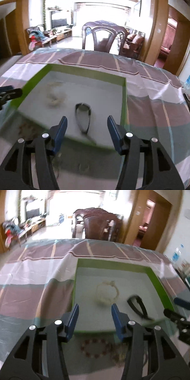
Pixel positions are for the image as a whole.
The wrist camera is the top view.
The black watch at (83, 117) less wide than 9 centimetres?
yes
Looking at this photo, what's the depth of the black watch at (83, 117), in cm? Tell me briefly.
The black watch at (83, 117) sits 24.0 centimetres from the camera.
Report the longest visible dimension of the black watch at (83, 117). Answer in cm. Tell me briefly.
From one end to the other, the black watch at (83, 117) is roughly 8.0 centimetres.
